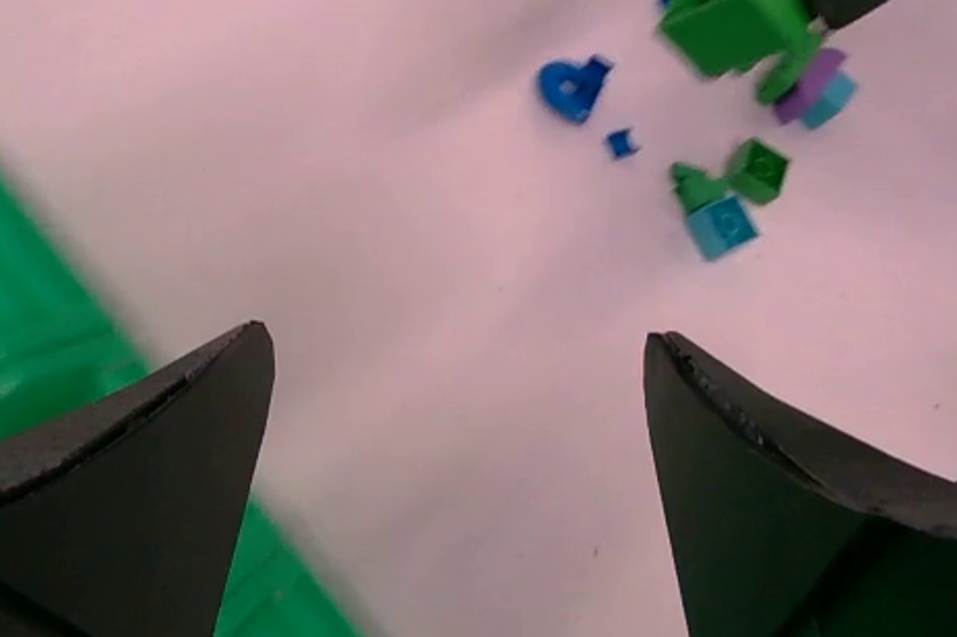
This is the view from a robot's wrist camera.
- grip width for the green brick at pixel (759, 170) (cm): 3.8
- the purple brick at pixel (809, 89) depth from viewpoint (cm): 55.5
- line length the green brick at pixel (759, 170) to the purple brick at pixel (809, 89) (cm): 7.7
